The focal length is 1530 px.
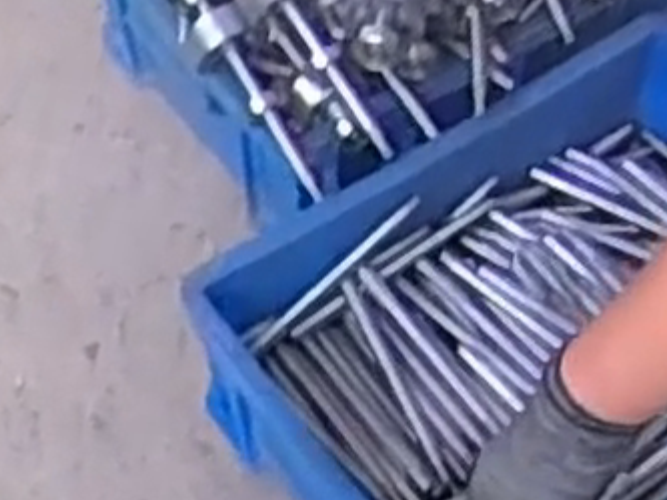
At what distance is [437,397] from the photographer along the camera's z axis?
95.4 cm

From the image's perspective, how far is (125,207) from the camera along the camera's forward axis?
114.1 centimetres

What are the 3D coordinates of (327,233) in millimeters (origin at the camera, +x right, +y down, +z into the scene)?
(-4, -11, 966)

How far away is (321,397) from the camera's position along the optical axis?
958mm

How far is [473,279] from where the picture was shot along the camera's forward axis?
0.989 metres

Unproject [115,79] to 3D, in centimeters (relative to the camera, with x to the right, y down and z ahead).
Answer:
(-17.1, -13.4, 120.2)

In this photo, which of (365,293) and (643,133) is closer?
(365,293)

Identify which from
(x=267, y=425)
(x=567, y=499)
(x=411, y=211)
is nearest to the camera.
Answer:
(x=567, y=499)

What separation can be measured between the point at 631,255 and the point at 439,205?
5.23 inches

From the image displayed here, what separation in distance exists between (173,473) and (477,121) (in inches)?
12.03

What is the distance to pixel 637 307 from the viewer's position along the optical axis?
0.700 meters

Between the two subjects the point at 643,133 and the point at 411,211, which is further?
the point at 643,133

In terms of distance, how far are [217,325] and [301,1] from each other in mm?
210

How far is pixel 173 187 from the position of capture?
45.13 inches

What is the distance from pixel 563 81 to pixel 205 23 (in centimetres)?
24.0

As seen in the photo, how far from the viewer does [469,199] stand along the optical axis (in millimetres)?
1022

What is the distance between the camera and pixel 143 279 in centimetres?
109.8

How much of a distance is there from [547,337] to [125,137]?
0.385 metres

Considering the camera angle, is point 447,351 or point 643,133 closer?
point 447,351

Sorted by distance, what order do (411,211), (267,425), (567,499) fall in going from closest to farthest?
(567,499)
(267,425)
(411,211)

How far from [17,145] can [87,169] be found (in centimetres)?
5.9

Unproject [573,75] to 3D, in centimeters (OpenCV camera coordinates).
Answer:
(16.0, -11.6, 102.5)

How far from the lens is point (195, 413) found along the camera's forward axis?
1.024m
